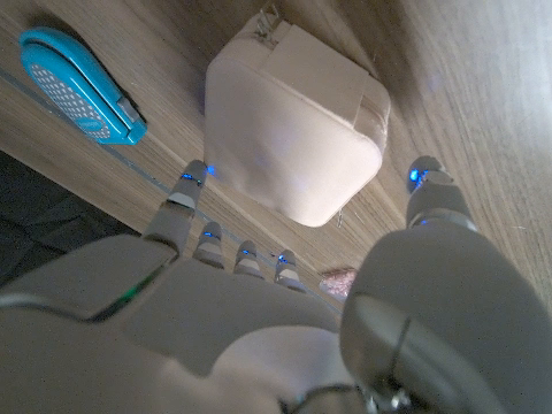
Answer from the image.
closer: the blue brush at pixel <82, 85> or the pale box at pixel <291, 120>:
the pale box
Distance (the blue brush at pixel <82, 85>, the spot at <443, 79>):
9.8 inches
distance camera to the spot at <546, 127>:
4.9 inches
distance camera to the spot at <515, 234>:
7.3 inches
